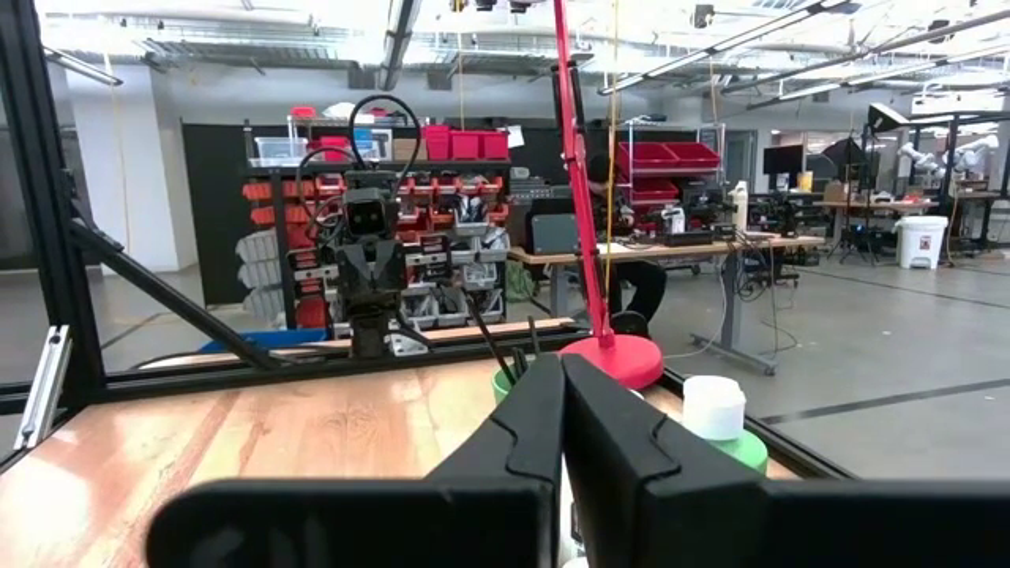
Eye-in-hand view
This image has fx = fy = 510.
If the white bottle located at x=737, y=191 were picked up and set down at the bin located at x=920, y=229, it would have traveled across the image to the right.
In terms of distance from the viewer, the white cap located at x=714, y=395 is, compared with the white bottle, closer.
the bin located at x=920, y=229 is the destination; in depth from the camera, the white cap located at x=714, y=395 goes farther
In this shot, the vertical image direction of the white cap located at x=714, y=395 with respect to the white bottle is down.
If the robot picked up the white cap located at x=714, y=395, it would carry it to the bin located at x=920, y=229 by moving it to the right in the frame.
Vertical direction in the photo, the bin located at x=920, y=229 to the white cap located at x=714, y=395: down.
